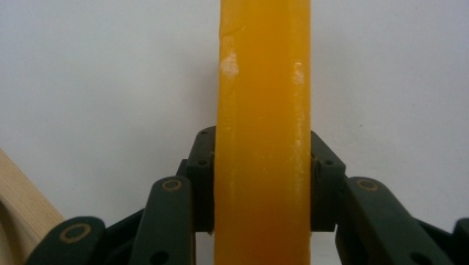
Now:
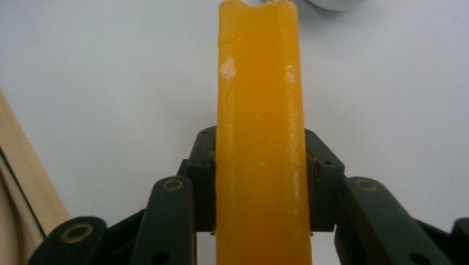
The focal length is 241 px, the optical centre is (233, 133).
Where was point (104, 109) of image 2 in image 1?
[55, 42]
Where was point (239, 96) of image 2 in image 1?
moved
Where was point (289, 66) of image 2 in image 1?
moved
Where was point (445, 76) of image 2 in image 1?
out of view
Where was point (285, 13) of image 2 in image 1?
moved
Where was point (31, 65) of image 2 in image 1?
out of view
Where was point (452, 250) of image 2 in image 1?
on the gripper
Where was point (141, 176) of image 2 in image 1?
[127, 127]
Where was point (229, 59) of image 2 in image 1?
moved
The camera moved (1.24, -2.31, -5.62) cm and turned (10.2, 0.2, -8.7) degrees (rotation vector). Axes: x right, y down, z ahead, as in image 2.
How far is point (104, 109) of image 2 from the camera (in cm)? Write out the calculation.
Same point in image 1: (55, 42)
Lens distortion: small
Without the rotation = (55, 42) rotated by (-10.2, -0.2, 8.7) degrees = (76, 64)
Shift in y = 64 - 109 = -45 px
Pixels from centre = 64 - 133 = -69 px
Depth = (focal length * move down - pixels from centre * move ahead) / shift = (241 * (-2.31) - (-69) * (-5.62)) / (-45) = (-556.71 - 387.78) / (-45) = -944.49 / (-45) = 21.0 cm
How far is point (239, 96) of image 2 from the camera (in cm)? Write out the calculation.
Same point in image 1: it moved, so can't triangulate
Depth ~ 8.3 cm
